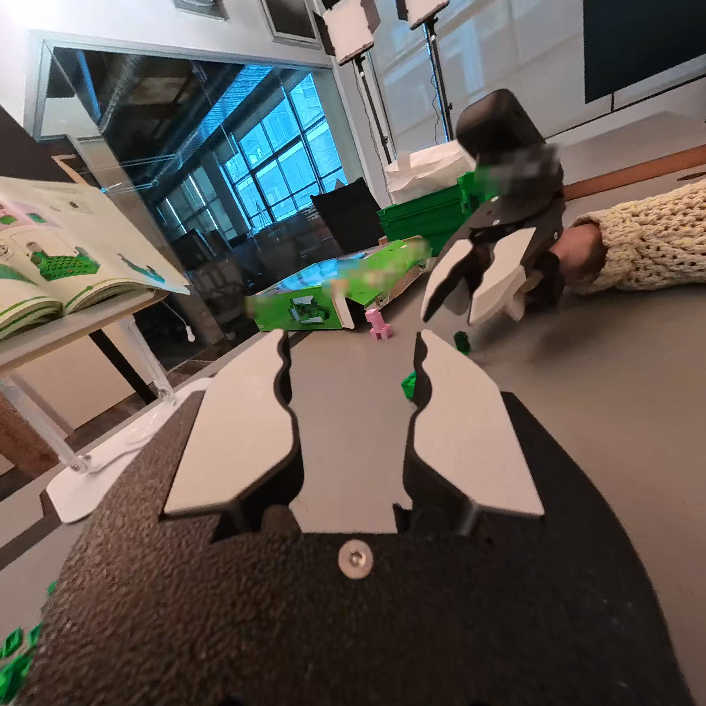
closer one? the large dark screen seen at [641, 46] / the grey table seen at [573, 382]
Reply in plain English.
Comparing how far the large dark screen seen at [641, 46] and the grey table seen at [573, 382] are from the camera, the nearer is the grey table.

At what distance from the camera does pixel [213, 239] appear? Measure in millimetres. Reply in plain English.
Pixel [213, 239] lies at roughly 4607 millimetres from the camera.

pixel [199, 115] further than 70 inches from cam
yes

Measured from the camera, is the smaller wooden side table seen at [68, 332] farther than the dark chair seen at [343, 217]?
no

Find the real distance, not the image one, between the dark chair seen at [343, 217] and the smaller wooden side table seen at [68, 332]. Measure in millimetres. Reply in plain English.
The actual distance between the dark chair seen at [343, 217] and the smaller wooden side table seen at [68, 332] is close to 1355 millimetres.

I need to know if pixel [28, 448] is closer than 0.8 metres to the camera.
no

